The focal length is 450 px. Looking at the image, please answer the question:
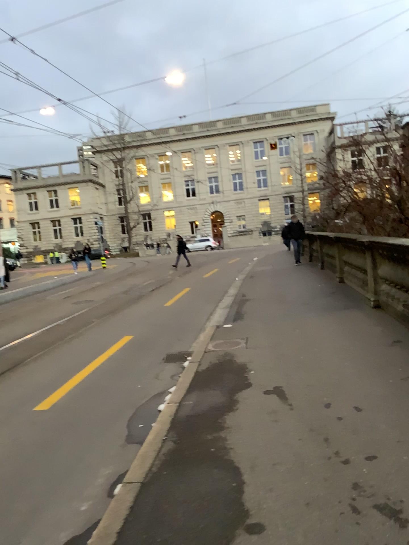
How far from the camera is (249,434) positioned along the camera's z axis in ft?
10.7

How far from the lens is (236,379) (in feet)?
14.8

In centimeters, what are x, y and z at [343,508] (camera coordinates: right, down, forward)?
(71, 124, 230)

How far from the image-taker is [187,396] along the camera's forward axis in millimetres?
4234

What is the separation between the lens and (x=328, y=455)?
111 inches

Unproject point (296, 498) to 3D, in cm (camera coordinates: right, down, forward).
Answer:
(50, 125, 243)

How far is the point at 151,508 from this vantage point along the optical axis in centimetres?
250

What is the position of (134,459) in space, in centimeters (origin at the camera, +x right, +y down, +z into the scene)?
(-47, 131, 306)

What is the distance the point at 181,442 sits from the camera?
330cm

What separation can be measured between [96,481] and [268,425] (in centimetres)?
128

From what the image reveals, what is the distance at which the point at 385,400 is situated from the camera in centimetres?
353

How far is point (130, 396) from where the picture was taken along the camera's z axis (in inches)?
181

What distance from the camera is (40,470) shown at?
333cm

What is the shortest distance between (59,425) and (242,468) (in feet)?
6.67
